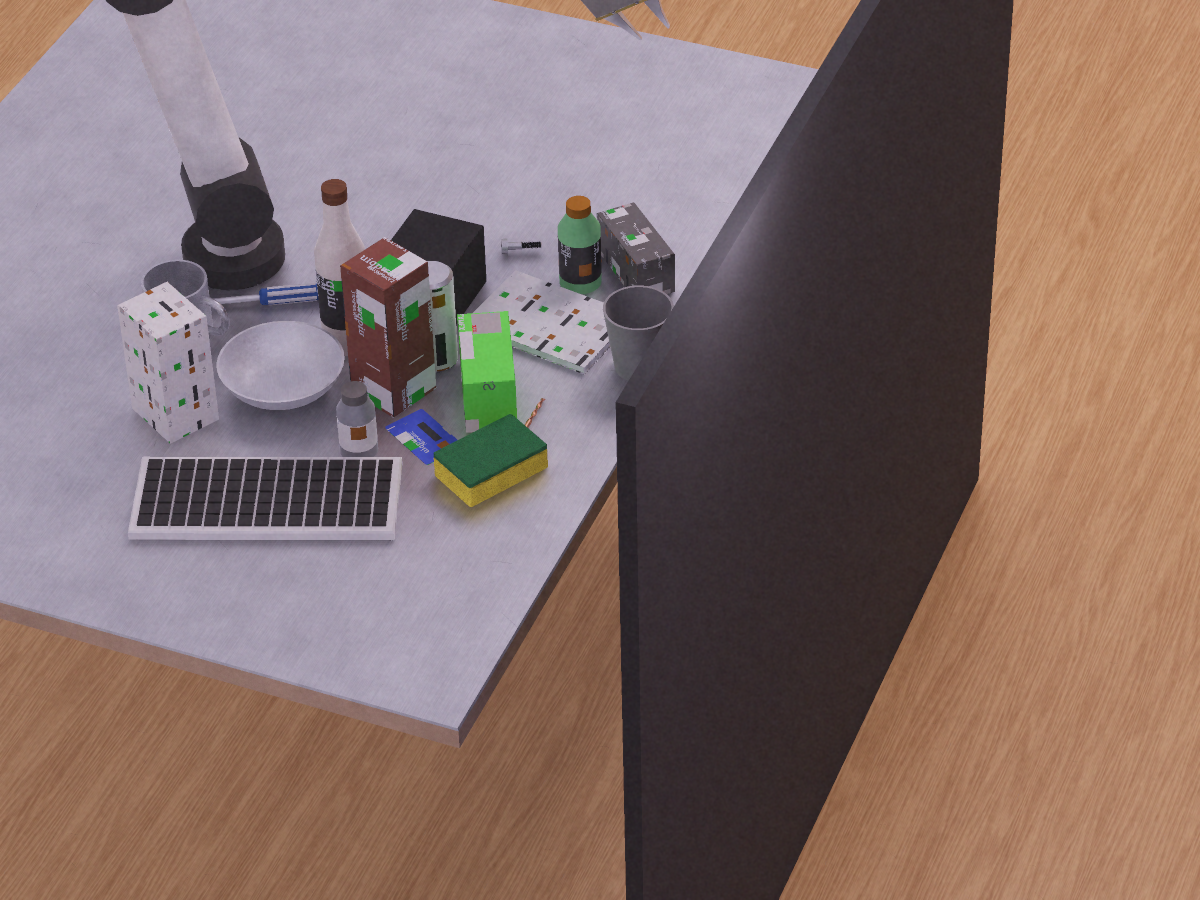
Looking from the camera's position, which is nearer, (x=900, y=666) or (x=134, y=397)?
(x=134, y=397)

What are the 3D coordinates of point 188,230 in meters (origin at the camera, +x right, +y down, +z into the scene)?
(-0.510, -0.272, 4.195)

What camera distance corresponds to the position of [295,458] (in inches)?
153.57

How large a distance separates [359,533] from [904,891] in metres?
0.930

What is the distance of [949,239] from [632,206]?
1.388 feet

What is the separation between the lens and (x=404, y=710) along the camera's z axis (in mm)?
3612

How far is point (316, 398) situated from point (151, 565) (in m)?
0.307

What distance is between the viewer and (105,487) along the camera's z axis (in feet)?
12.763

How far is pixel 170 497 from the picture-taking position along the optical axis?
3.850 metres

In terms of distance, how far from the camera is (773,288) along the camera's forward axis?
3543mm

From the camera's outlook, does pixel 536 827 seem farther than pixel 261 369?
Yes

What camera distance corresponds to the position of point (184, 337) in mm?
3868

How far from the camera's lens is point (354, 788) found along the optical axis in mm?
4427

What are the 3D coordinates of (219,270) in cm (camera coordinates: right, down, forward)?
(-46.5, -22.0, 413.8)

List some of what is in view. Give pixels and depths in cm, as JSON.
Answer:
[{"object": "bowl", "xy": [280, 364], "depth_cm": 404.4}, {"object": "bottle", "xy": [356, 422], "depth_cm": 387.5}]

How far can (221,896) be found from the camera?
4.291 metres

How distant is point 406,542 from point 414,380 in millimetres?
245

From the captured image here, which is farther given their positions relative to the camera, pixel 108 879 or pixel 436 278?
pixel 108 879
